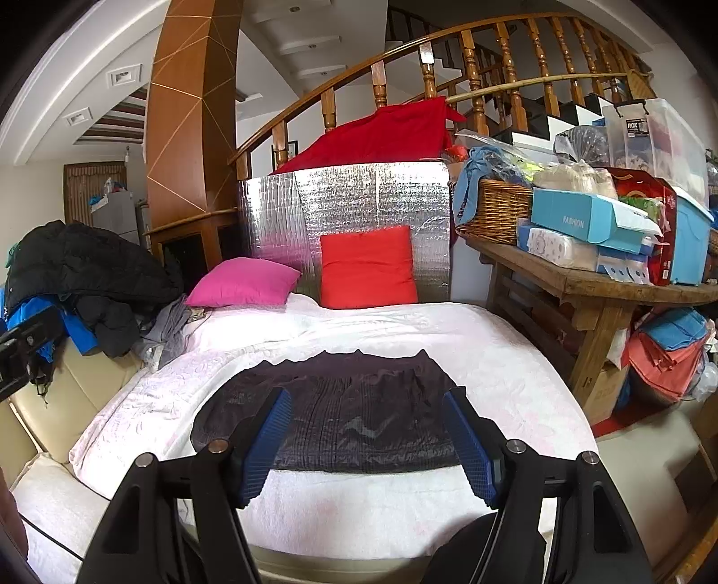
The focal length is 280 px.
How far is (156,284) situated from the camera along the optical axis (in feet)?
2.55

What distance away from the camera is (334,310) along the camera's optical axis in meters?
1.09

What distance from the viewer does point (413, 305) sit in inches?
41.80

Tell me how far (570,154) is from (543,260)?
69.5cm

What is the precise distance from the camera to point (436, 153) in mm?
1043

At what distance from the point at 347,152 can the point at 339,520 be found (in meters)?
1.29

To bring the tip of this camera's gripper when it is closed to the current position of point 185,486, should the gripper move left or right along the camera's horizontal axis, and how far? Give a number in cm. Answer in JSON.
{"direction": "left", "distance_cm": 5.8}

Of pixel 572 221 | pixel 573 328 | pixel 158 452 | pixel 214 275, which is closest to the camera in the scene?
pixel 158 452

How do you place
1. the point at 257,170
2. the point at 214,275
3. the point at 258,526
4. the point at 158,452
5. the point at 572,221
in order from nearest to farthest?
the point at 258,526 → the point at 158,452 → the point at 572,221 → the point at 214,275 → the point at 257,170

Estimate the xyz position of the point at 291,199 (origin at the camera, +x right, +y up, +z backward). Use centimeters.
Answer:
(-33.8, 53.9, -117.8)

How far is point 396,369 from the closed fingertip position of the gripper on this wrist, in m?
0.47

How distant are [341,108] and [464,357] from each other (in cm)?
436.0

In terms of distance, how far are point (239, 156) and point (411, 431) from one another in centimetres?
142.1

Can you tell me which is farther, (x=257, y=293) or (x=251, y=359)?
(x=257, y=293)

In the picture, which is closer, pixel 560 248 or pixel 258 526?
pixel 258 526

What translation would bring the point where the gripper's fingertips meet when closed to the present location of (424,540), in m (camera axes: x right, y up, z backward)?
(0.084, -0.276, -0.154)

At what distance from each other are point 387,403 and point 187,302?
812 mm

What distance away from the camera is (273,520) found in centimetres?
32.1

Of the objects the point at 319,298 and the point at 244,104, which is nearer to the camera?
the point at 319,298

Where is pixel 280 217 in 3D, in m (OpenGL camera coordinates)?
(-0.393, 0.462, -1.214)

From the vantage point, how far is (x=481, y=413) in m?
0.49

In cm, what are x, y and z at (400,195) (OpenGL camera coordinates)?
(16.8, 53.6, -115.5)

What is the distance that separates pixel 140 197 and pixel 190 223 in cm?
425.8

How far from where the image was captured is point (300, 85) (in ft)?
10.46

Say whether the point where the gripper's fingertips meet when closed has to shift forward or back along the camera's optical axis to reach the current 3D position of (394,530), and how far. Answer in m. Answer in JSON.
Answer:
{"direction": "forward", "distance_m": 0.174}

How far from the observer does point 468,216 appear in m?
0.81

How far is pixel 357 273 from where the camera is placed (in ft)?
3.75
